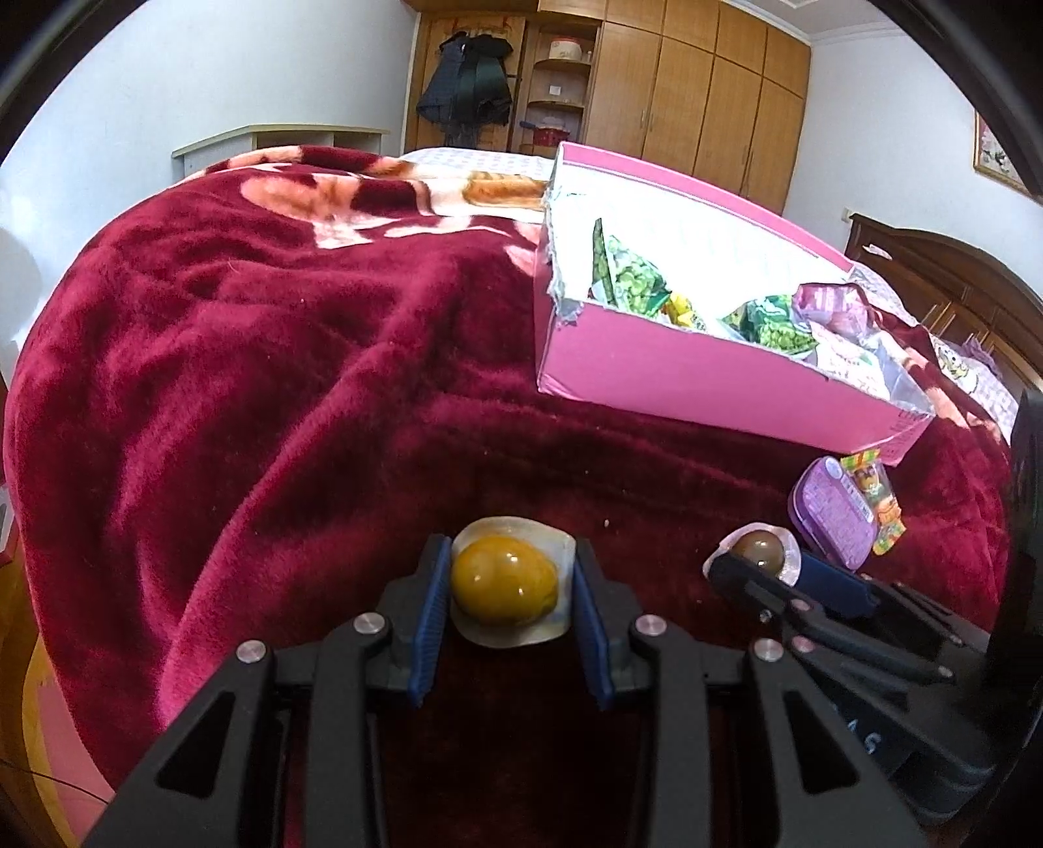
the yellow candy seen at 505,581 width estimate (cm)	3
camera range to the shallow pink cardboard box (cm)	15
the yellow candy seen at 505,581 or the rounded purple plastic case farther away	rounded purple plastic case
